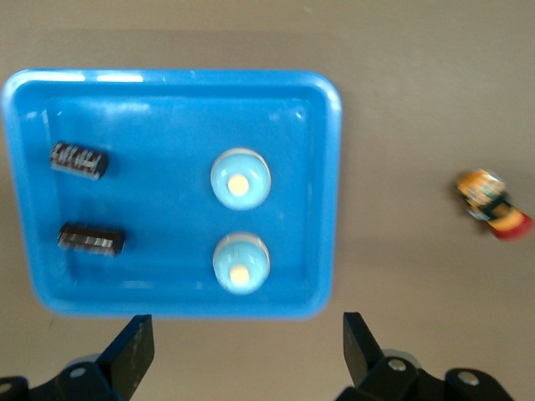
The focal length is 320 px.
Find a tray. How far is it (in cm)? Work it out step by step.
Location: (329, 192)
Endpoints: (15, 192), (337, 195)
Apparent size = sqrt((337 - 15)^2 + (195 - 192)^2) = 322 px
Physical size ≈ 33.9 cm
Depth = focal length * physical size / apparent size = 320 * 33.9 / 322 = 33.7 cm
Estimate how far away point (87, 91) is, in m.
0.332
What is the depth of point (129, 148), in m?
0.355
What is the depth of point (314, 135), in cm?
34.6
